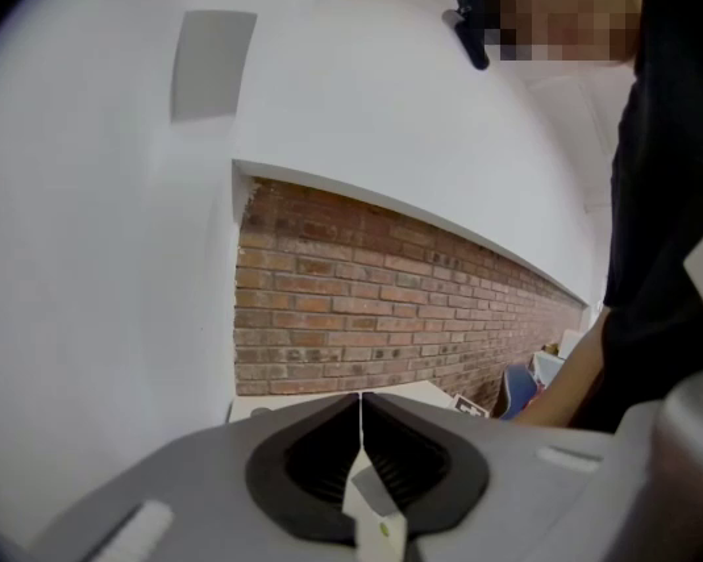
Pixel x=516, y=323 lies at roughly 1137 mm from the camera.
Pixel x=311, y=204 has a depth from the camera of 596 mm.
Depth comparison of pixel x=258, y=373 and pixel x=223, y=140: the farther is pixel x=258, y=373.
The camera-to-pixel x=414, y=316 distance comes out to 768 mm.
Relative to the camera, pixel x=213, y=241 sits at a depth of 380 mm.
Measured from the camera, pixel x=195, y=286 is 321 mm away.
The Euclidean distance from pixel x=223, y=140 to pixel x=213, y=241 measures 214 mm.
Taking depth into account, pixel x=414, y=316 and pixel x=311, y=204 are 561 mm apart.
